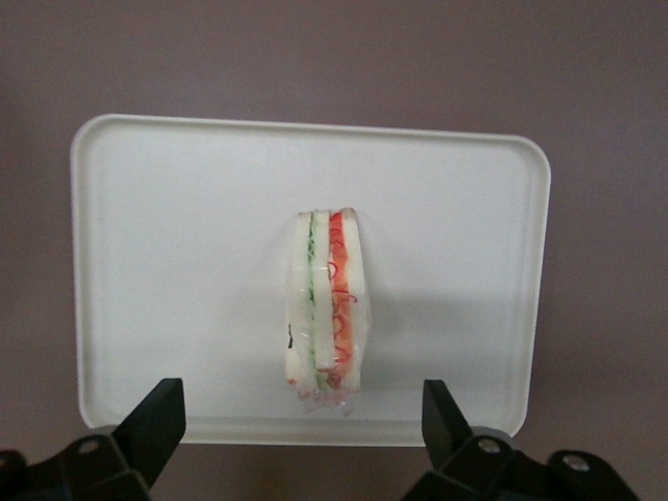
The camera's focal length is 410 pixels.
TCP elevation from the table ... 17.3 centimeters.
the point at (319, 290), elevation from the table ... 6.6 centimeters.
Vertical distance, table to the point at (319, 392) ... 7.0 centimeters.
